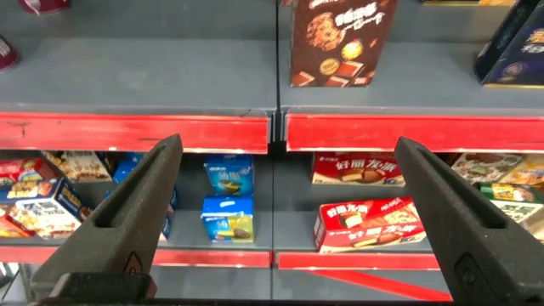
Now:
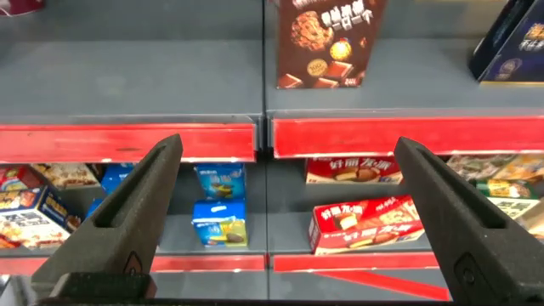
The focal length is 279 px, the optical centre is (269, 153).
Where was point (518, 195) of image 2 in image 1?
[522, 199]
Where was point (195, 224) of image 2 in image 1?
[204, 218]
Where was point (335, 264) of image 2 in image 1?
[339, 263]
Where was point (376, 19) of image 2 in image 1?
[386, 22]
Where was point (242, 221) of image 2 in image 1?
[250, 217]
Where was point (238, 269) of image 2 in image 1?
[243, 265]
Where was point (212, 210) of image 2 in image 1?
[220, 205]
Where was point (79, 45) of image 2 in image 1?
[103, 42]
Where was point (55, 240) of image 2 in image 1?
[68, 231]
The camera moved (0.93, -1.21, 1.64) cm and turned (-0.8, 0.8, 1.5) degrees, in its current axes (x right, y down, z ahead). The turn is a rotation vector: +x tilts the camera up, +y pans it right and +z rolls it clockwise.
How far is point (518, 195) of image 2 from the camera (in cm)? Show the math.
Match in image 1: (522, 199)
Lens distortion: small
Without the rotation = (522, 199) rotated by (0.8, -0.8, -1.5) degrees = (516, 188)
Shift in y = 188 − 195 = -7 px, too small to triangulate
Estimated depth ≈ 51.4 cm
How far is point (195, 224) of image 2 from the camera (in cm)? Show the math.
Match in image 1: (204, 218)
Lens distortion: small
Without the rotation = (204, 218) rotated by (0.8, -0.8, -1.5) degrees = (202, 216)
Shift in y = 216 − 224 = -8 px, too small to triangulate
Estimated depth ≈ 55.3 cm
